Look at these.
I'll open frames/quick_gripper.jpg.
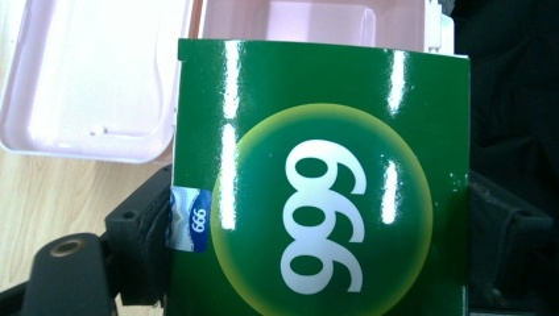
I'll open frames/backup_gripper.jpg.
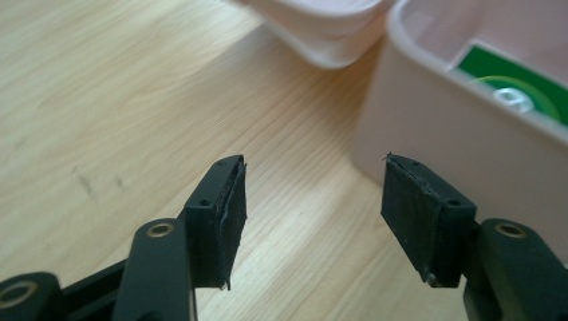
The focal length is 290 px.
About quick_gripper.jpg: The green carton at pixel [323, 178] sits 73 mm from the camera.
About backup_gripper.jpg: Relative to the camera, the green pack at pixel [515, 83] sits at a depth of 265 mm.
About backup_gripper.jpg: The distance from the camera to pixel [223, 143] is 247 mm.
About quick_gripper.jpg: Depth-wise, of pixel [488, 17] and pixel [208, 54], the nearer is pixel [208, 54].
